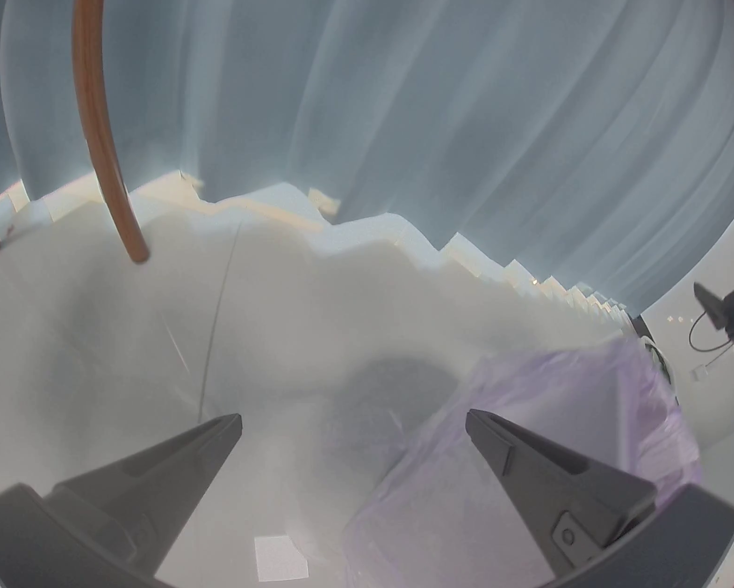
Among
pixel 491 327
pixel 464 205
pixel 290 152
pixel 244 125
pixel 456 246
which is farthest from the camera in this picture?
pixel 456 246

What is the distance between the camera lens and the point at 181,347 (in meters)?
0.22

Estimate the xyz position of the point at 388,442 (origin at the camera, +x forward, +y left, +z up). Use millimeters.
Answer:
(258, -27, -174)

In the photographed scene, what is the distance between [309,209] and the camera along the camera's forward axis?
16.51 inches

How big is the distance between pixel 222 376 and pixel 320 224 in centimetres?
31.3

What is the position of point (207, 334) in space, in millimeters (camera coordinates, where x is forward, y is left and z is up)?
(245, 185, -47)

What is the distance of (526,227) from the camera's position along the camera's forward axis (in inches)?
19.21

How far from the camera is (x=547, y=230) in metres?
0.54

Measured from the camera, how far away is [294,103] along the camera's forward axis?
29.3cm

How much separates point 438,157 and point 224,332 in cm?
43.6

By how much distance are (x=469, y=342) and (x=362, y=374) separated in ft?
0.72

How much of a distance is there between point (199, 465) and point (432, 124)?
0.47 metres

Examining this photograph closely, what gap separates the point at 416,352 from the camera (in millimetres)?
353

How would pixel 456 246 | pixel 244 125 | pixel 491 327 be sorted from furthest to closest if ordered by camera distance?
pixel 456 246
pixel 491 327
pixel 244 125

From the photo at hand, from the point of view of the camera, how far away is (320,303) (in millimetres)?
337

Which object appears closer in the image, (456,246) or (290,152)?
(290,152)

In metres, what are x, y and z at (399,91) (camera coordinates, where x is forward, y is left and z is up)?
(0.240, -0.043, 0.244)

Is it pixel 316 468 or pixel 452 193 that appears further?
pixel 452 193

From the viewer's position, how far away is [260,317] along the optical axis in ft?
0.94

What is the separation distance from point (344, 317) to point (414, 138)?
30.0cm

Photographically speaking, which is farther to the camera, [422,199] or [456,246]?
[456,246]

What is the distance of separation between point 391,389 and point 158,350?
0.28 m

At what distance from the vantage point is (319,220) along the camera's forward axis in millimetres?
440
